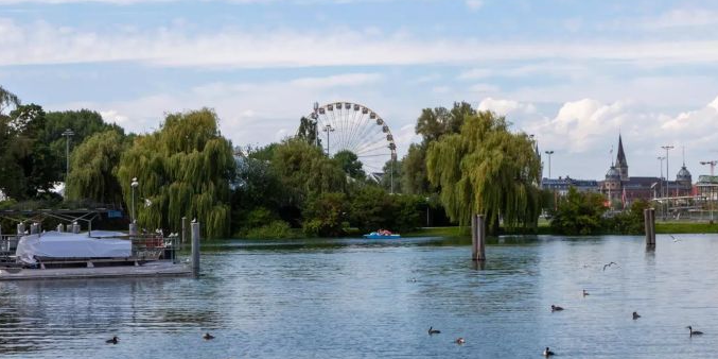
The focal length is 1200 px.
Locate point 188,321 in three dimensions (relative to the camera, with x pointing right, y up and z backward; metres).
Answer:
(-5.21, -4.32, -36.51)

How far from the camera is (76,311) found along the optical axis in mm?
39330

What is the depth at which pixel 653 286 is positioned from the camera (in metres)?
47.7

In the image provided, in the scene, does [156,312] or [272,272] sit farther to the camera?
[272,272]

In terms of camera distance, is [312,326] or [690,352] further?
[312,326]

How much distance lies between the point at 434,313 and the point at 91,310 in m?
11.4

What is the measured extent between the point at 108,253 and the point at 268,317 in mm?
20028

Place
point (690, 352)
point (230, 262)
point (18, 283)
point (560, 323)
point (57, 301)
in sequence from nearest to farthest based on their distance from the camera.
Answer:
1. point (690, 352)
2. point (560, 323)
3. point (57, 301)
4. point (18, 283)
5. point (230, 262)

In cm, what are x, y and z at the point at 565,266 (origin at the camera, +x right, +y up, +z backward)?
(1046, -437, -6063)

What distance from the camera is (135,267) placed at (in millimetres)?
55511

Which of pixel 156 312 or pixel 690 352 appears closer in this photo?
pixel 690 352

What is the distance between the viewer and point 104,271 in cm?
5429

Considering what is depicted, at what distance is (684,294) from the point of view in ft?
143

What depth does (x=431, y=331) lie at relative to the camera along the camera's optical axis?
32707 millimetres

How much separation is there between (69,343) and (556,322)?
13942 mm

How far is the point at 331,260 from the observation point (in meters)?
69.6

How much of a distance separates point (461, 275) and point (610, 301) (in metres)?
13.5

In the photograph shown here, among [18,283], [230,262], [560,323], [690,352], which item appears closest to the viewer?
[690,352]

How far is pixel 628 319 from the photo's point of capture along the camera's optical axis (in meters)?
35.9

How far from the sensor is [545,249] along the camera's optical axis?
7883cm

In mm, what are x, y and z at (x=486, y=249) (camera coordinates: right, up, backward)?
(8277, -4519, -77932)

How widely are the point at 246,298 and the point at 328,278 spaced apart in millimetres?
10542

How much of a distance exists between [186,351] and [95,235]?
112ft
